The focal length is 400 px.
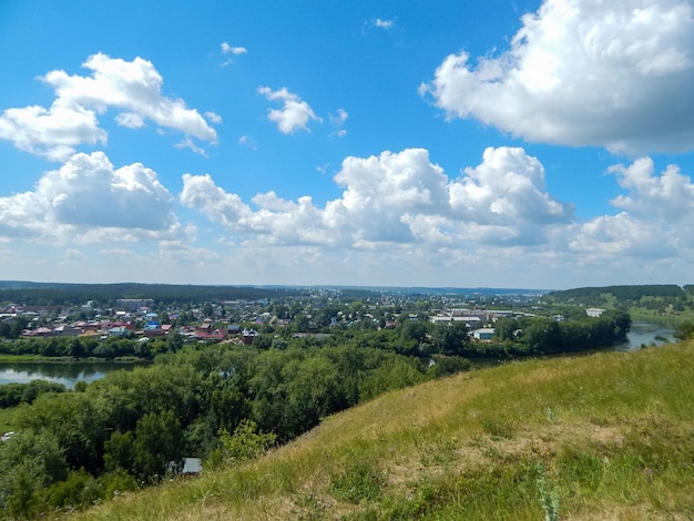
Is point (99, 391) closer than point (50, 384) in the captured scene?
Yes

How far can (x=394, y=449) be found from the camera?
24.6 ft

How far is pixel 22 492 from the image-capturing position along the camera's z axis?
17.5 m

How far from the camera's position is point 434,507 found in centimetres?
533

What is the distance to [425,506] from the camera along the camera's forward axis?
5.38 m

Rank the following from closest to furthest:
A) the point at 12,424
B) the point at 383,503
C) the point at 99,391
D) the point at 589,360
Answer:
1. the point at 383,503
2. the point at 589,360
3. the point at 12,424
4. the point at 99,391

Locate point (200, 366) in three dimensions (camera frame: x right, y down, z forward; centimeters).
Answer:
(-2075, 1496, 5631)

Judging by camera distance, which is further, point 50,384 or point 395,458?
point 50,384

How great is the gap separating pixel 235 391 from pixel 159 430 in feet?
37.3

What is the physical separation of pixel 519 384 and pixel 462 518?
9.02 metres

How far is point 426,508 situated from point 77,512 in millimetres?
6168

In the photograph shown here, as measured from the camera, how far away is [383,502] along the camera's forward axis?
551 cm

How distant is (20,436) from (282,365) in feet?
98.2

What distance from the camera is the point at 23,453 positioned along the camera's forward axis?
78.8 ft

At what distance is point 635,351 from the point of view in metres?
15.4

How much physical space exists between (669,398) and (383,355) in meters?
56.5

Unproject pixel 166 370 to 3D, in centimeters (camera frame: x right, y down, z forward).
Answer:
(-2018, 1236, 4466)

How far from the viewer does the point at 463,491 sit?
221 inches

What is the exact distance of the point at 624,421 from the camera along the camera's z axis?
7.38m

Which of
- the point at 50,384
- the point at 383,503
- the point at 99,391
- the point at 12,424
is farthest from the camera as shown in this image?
the point at 50,384

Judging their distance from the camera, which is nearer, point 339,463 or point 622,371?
point 339,463

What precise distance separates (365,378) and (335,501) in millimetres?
47450

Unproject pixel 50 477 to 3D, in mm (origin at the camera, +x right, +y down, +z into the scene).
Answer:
(-17296, 12641, 23250)
